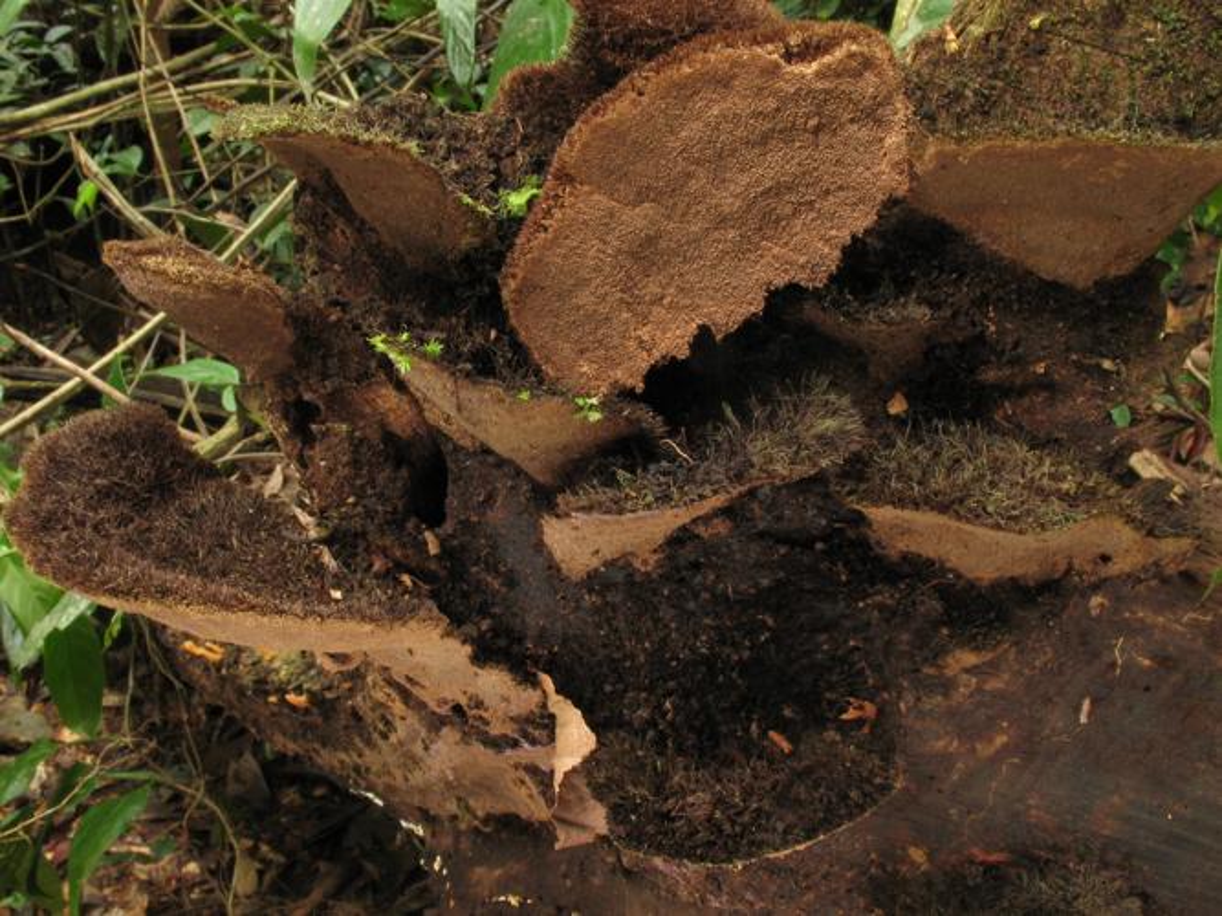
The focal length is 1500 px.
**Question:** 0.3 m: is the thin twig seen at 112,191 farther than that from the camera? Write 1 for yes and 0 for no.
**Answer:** 1

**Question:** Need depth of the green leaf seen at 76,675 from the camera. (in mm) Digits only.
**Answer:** 501

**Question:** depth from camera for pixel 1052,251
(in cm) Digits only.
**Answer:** 35.0

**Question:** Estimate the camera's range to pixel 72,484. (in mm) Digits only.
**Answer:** 356

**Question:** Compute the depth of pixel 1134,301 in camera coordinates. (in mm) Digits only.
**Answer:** 361

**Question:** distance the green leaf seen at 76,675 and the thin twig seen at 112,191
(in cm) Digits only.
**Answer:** 21.8

